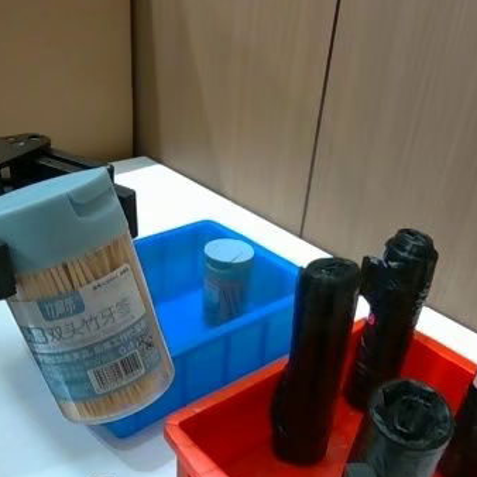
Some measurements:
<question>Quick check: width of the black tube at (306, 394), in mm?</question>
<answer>37</answer>
